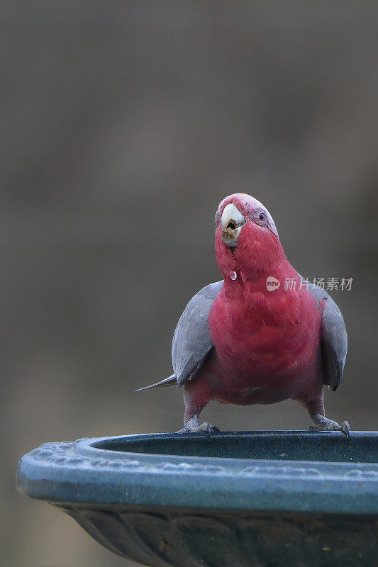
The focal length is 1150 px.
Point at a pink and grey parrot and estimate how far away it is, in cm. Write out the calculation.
Position in the image: (255, 327)
Endpoints: (240, 193), (264, 403)
Apparent span = √((264 − 240)² + (403 − 193)²) = 211 px
True span ≈ 19.5 cm
Depth = focal length × true span / apparent span = 1150 × 19.5 / 211 = 106.3 cm
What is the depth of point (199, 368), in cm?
111.2
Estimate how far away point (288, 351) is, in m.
1.048
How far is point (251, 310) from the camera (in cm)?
102.6
